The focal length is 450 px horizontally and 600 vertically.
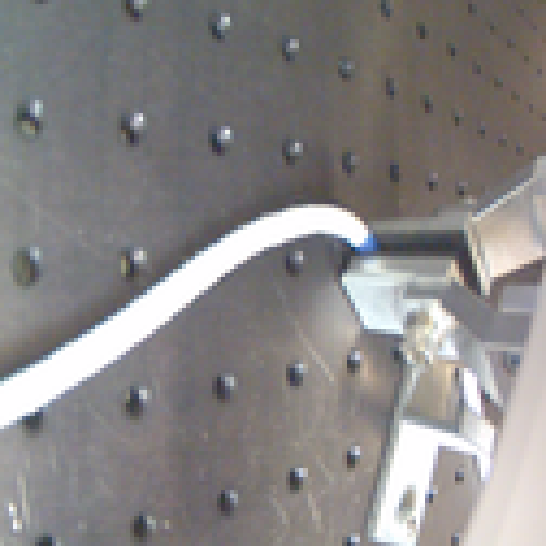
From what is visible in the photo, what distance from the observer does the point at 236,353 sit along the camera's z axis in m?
0.12

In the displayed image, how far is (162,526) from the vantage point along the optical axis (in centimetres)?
10.8

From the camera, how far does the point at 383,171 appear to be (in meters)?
0.16

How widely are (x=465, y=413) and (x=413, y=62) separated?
0.347 ft

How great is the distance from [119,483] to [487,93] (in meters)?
0.22

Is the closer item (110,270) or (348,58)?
(110,270)

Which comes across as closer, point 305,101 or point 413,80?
point 305,101

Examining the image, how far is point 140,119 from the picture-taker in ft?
0.35

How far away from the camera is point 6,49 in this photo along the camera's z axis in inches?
3.39

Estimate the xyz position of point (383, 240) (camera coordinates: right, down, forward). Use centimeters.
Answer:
(3.5, -0.8, 13.9)

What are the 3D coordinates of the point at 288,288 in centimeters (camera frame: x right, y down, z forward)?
(0.4, 0.3, 13.3)

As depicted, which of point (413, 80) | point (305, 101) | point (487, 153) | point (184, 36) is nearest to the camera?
point (184, 36)

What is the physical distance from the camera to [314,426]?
0.14 metres

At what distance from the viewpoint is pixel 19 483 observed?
0.286 ft

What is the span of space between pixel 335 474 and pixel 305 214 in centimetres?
6.6

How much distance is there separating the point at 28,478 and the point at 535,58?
32.5cm

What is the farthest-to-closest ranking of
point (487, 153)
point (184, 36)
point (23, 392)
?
point (487, 153), point (184, 36), point (23, 392)

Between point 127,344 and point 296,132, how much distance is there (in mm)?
70

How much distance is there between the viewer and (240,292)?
4.84 inches

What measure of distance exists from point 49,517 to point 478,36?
24.2 centimetres

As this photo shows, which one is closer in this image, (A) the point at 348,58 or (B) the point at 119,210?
(B) the point at 119,210

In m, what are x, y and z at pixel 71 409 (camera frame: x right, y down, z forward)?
(-0.046, 0.023, 0.095)

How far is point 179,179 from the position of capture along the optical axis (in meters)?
0.11
